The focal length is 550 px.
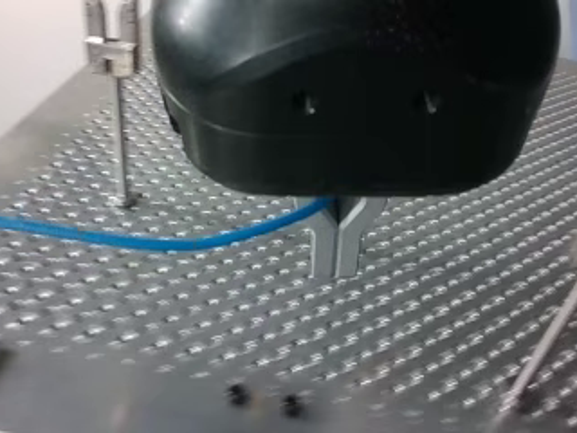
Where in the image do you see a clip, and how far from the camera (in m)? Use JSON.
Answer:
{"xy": [112, 49], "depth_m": 0.345}

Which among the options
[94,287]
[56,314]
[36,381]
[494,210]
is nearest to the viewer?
[36,381]

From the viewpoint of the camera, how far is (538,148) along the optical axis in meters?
0.576

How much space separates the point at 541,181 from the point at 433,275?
19.7cm

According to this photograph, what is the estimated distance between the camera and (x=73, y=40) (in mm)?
1437

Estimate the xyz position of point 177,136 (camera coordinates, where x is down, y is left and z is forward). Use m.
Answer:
(-0.075, 0.103, 0.513)

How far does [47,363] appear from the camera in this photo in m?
0.299

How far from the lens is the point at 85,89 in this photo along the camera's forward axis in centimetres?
56.9

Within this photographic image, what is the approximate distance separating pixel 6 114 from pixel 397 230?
1.504 meters

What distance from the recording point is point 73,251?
1.220ft

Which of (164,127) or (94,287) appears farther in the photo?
(164,127)

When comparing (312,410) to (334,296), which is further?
(334,296)

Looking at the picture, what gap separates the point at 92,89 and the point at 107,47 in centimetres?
24.5

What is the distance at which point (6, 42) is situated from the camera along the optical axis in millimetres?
1463

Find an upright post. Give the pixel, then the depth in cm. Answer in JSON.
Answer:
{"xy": [121, 136], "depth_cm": 38.9}

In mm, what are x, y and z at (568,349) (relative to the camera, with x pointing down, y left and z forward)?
(85, -181, 352)

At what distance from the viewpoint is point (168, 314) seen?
0.336 metres

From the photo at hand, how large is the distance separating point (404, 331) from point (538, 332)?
0.091m

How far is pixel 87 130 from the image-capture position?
1.650 feet
